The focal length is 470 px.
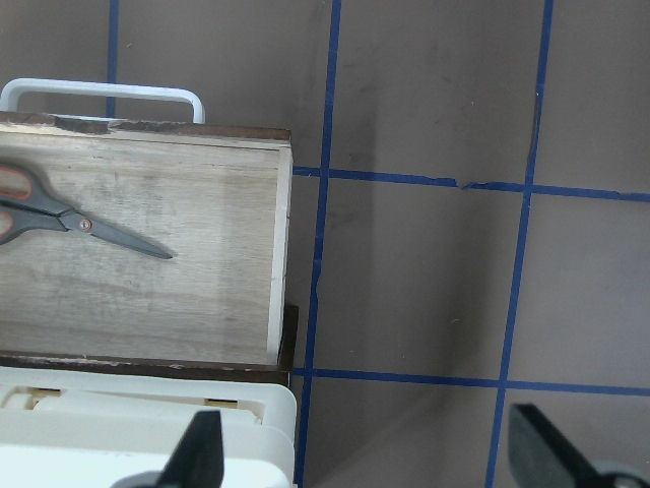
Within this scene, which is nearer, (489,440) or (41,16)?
(41,16)

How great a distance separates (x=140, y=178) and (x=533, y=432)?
1.262ft

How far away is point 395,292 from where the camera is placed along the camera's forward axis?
0.549m

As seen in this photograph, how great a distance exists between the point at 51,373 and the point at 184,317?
0.117m

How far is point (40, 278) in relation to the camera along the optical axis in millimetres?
416

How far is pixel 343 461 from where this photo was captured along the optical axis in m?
0.574

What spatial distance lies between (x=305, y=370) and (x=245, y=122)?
0.293 meters

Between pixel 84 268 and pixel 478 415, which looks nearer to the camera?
pixel 84 268

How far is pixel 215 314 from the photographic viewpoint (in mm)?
424

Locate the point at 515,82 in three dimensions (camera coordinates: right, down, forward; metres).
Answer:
(0.210, -0.182, 0.525)

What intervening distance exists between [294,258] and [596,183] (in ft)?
1.175

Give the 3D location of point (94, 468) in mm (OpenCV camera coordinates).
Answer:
(-130, 124, 263)

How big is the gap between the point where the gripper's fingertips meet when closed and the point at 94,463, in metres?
0.186

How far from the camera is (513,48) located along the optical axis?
0.520m

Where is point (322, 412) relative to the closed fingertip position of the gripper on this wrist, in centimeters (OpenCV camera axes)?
(-1.7, 14.1, 40.4)

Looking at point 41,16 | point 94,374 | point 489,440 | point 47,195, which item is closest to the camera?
point 94,374

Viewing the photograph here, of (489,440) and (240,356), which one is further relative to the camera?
(489,440)

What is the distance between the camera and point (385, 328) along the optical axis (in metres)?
0.554

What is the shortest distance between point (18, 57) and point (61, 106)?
68 mm

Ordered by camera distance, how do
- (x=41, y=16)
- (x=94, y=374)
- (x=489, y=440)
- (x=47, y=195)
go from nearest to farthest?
(x=94, y=374), (x=47, y=195), (x=41, y=16), (x=489, y=440)

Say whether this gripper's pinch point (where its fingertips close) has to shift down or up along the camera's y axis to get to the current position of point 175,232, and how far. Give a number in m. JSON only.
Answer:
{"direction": "up", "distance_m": 0.070}

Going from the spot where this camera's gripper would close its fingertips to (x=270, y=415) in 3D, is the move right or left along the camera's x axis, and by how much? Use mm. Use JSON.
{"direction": "left", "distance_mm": 49}

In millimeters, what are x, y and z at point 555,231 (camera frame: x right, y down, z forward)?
(265, -17, 546)

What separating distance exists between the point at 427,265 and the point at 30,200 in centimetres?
40.3

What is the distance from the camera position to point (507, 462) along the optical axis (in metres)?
0.580

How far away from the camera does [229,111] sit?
1.710 ft

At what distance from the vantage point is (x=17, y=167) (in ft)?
1.349
